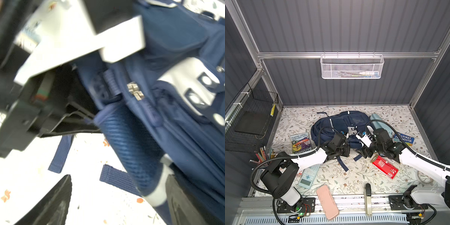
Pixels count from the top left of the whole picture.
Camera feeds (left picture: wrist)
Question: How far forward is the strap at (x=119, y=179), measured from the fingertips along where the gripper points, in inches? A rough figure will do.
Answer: Approximately 3 inches.

